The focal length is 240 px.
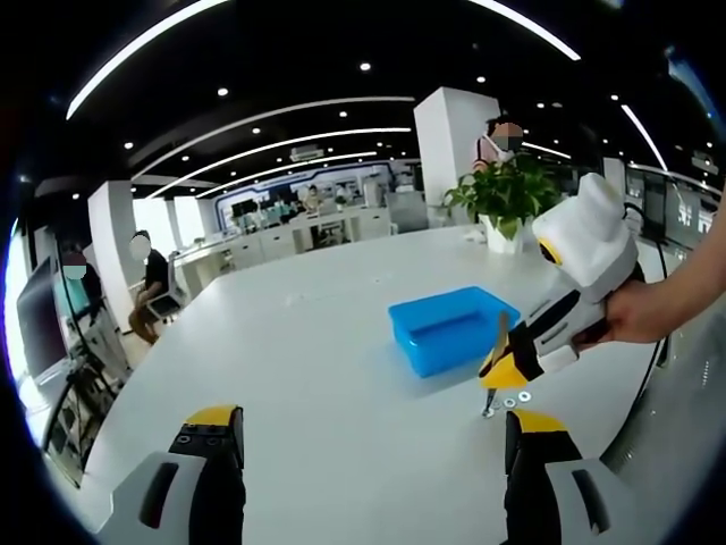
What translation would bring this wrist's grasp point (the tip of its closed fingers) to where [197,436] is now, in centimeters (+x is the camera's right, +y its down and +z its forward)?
(-7.2, -0.4, -5.5)

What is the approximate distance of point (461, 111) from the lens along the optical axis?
7.615ft

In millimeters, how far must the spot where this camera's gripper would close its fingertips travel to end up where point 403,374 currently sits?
203

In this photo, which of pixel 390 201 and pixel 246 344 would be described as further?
pixel 390 201

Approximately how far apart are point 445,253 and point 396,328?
1.689 ft

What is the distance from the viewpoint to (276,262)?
39.71 inches

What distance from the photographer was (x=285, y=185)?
4.720 meters

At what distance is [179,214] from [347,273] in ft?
18.478

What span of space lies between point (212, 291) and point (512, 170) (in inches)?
45.21

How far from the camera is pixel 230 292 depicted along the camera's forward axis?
733mm

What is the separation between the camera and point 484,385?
19.8 centimetres

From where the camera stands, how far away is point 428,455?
194 millimetres

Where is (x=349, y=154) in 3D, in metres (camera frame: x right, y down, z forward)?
(-0.607, -3.153, 4.723)

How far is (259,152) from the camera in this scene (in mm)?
3993

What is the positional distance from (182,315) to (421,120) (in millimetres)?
3794

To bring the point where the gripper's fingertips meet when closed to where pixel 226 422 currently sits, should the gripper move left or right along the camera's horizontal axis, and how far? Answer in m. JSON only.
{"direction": "left", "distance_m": 0.066}

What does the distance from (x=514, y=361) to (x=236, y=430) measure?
19.9 cm

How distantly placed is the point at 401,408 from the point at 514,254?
66.6cm

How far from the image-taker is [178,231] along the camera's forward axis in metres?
3.807

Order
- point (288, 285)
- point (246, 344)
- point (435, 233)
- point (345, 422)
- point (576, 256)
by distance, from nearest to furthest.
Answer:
point (576, 256) → point (345, 422) → point (246, 344) → point (288, 285) → point (435, 233)

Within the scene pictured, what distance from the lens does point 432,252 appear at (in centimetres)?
80.9

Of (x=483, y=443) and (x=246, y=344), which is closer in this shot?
(x=483, y=443)

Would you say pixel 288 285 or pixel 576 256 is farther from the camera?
pixel 288 285

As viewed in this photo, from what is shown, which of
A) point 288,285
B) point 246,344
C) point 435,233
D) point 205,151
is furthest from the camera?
point 205,151

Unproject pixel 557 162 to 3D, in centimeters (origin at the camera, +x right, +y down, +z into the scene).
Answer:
(419.4, -306.3, 373.4)

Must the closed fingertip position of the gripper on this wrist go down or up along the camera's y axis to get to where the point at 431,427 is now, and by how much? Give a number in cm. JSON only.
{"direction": "down", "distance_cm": 8.5}

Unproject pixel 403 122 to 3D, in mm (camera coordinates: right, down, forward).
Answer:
(533, -3487, 3901)
